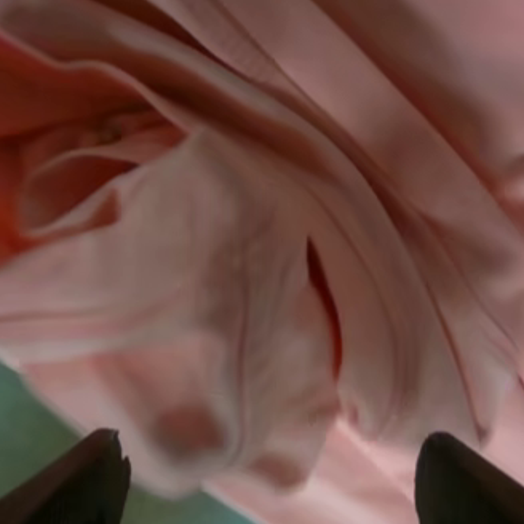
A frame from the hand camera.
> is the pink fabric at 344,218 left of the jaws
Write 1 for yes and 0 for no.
0
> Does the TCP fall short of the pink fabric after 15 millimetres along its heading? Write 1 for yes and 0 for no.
1
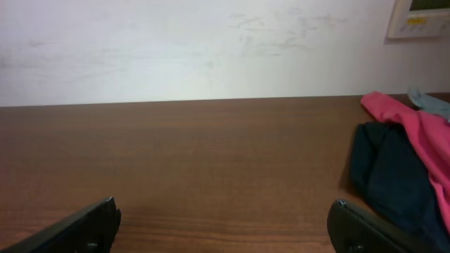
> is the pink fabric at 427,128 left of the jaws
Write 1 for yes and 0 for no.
0
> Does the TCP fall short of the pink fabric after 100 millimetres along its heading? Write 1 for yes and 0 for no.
1
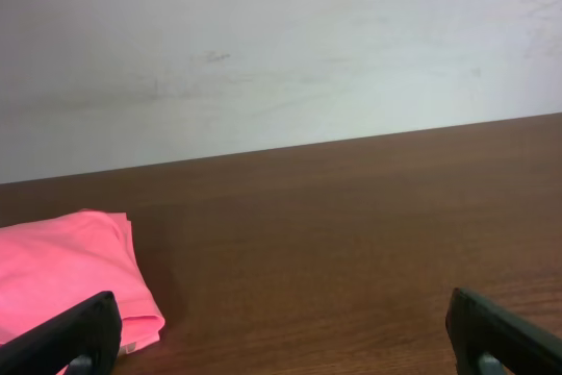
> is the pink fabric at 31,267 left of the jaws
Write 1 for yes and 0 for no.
1
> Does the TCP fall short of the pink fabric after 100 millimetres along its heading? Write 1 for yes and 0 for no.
1
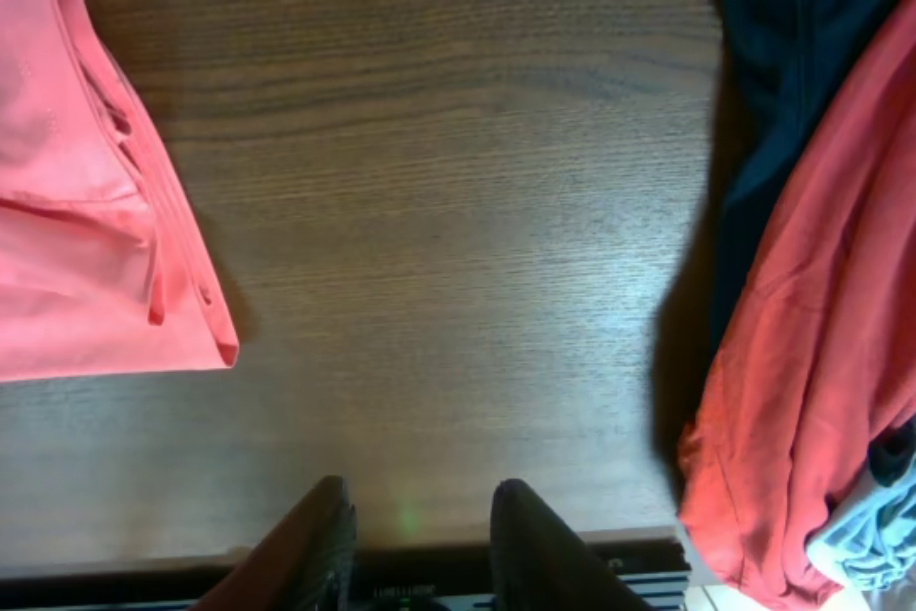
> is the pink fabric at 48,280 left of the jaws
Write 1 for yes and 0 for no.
1
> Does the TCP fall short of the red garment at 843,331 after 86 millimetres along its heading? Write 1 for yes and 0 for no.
1
